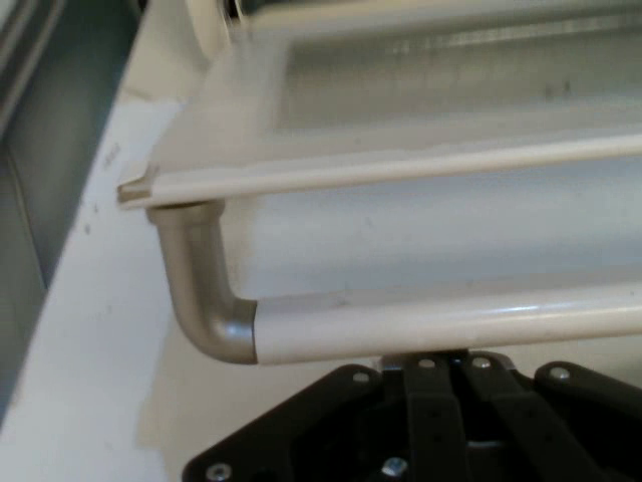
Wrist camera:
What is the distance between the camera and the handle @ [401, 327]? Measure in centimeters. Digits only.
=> 14.3
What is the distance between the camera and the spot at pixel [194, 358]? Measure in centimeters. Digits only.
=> 30.8
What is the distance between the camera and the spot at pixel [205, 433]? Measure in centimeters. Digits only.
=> 28.8
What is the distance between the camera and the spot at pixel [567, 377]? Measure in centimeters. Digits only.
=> 13.2
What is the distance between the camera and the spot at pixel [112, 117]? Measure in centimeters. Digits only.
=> 40.2
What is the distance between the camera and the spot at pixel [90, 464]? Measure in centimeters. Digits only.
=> 28.5
